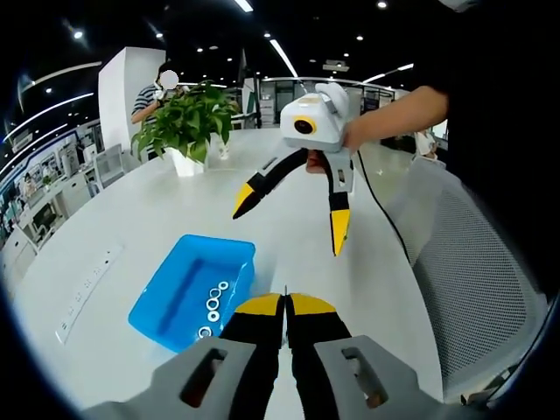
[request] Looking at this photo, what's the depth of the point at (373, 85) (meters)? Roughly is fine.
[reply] Maybe 4.58 meters.
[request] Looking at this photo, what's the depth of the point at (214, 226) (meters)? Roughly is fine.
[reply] Maybe 0.37 meters.
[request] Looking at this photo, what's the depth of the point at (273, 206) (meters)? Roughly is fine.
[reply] Maybe 0.43 meters.
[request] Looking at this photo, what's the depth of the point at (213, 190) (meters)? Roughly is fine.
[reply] Maybe 0.51 meters.
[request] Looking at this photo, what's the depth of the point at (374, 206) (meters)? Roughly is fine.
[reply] Maybe 0.42 meters.
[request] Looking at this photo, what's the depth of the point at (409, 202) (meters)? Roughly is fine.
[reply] Maybe 0.34 meters.
